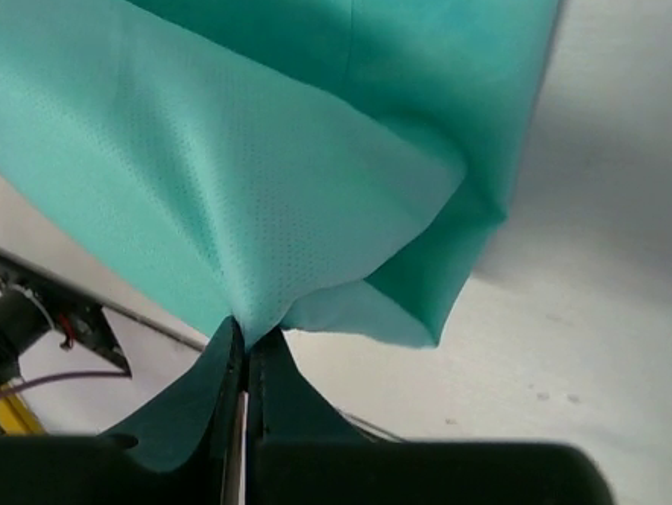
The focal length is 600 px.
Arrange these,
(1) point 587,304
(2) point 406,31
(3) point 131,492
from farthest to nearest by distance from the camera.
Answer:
(1) point 587,304, (2) point 406,31, (3) point 131,492

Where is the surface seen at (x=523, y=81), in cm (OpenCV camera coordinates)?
(6.4, -5.9, 21.2)

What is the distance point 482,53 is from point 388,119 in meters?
0.045

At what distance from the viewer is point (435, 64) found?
222 mm

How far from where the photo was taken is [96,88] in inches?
5.95

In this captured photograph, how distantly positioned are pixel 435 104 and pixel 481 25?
1.35 inches

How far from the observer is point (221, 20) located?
257 millimetres

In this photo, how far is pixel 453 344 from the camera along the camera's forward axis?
323 millimetres

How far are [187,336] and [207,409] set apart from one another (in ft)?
1.387

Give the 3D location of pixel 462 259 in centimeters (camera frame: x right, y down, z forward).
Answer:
(5.0, 0.3, 24.3)

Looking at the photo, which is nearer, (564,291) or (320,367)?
(564,291)

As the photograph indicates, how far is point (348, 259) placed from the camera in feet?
0.475

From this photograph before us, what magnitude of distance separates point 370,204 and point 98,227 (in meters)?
0.076

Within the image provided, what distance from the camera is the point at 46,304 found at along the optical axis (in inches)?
23.79

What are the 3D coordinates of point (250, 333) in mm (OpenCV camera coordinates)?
(-18, 17, 125)

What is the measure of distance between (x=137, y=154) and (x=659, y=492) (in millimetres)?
305

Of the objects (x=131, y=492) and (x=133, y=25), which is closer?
(x=131, y=492)

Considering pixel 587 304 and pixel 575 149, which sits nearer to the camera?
pixel 575 149

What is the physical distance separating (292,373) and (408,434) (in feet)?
1.054

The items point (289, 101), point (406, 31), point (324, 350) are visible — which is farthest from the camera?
point (324, 350)

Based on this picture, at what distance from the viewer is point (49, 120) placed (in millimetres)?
152

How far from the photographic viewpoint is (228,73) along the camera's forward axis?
15.9cm

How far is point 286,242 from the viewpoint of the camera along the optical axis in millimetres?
134
